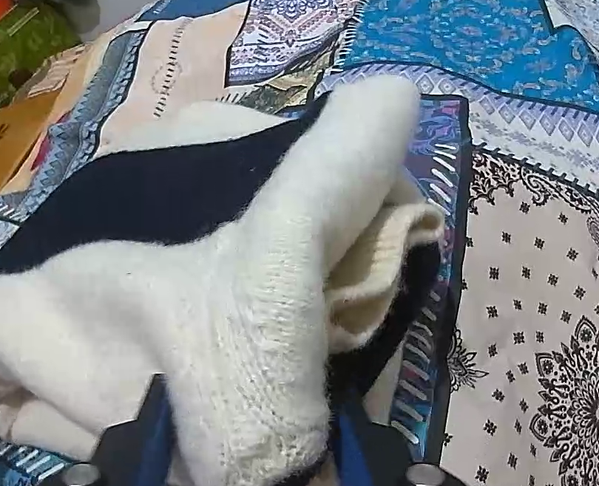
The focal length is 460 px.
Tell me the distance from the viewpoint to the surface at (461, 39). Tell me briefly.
From where the picture was taken, the surface at (461, 39) is about 41.2 centimeters away.
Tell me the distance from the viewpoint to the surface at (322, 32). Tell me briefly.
From where the picture was taken, the surface at (322, 32) is about 52.1 centimeters away.
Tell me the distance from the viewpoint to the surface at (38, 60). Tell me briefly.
From where the picture was taken, the surface at (38, 60) is about 136.7 centimeters away.
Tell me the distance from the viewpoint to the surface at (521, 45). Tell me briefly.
From where the picture was taken, the surface at (521, 45) is about 39.9 centimeters away.
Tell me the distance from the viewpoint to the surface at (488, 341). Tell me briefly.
From where the picture was taken, the surface at (488, 341) is about 21.8 centimeters away.
